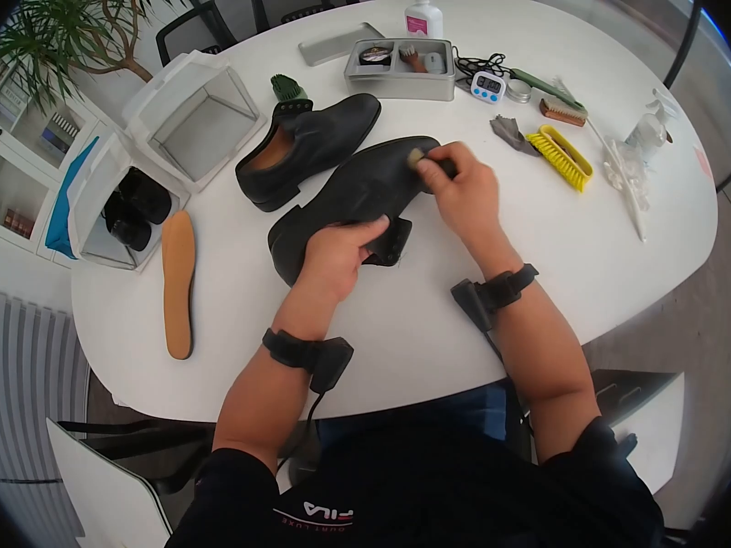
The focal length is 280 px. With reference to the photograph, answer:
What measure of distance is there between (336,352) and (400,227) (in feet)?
0.599

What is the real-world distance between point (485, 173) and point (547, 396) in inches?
10.40

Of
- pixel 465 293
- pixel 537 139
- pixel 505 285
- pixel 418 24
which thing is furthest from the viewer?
pixel 418 24

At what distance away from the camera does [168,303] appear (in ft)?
1.405

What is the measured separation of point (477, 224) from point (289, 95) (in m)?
0.466

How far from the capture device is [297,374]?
1.012 feet

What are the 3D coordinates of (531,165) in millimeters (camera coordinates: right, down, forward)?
(281, -179, 387)

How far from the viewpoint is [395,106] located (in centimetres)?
45.5

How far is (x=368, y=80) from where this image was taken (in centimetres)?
44.6

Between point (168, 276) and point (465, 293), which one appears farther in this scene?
point (168, 276)

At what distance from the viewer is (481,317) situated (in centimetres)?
32.5

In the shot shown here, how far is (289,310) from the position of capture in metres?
0.307

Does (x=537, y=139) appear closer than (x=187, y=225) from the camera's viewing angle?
Yes

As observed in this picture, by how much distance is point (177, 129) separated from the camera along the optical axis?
0.580 meters

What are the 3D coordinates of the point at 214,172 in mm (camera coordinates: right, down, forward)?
(-310, -207, 487)

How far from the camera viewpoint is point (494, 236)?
29.0 cm

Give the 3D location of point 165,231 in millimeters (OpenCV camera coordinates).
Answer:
(-412, -85, 466)

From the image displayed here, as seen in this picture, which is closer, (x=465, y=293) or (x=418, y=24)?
(x=465, y=293)

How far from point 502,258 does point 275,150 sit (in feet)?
1.210

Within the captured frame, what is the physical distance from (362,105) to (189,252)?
416 millimetres

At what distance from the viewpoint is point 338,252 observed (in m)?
0.304

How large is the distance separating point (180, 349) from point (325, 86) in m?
0.605

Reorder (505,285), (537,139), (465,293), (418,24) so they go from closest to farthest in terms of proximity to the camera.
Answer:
(505,285)
(465,293)
(537,139)
(418,24)
